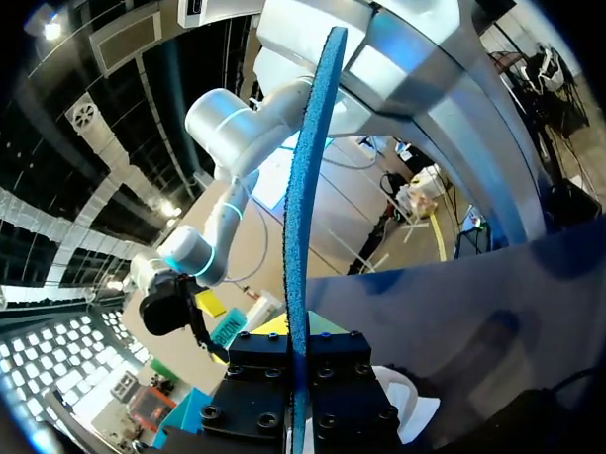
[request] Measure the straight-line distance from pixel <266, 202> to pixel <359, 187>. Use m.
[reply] 1.29 metres
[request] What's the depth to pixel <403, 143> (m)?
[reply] 2.15 metres
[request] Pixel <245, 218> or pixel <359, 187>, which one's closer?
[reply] Pixel <245, 218>
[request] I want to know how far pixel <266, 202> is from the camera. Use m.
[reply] 1.98 metres
